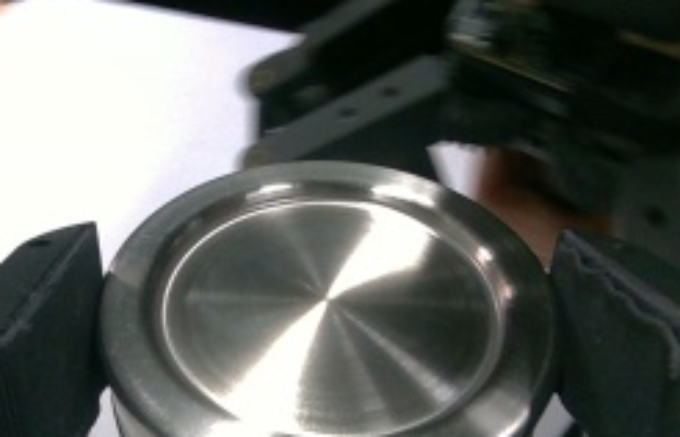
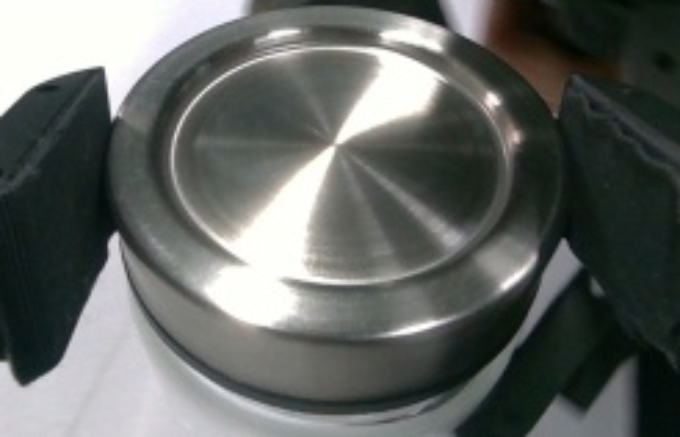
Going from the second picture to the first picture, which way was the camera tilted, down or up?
up

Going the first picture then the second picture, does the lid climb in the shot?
yes

